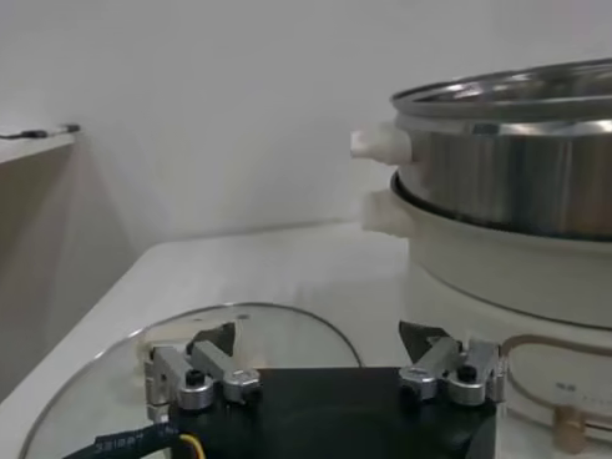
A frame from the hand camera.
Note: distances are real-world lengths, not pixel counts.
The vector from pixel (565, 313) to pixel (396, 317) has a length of 0.200 m.
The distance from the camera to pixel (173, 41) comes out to 0.634 m.
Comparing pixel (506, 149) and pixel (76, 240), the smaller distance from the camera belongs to pixel (506, 149).
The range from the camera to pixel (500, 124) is 0.236 m.
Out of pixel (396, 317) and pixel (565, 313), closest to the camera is pixel (565, 313).
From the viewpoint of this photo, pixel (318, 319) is 0.443 m away.
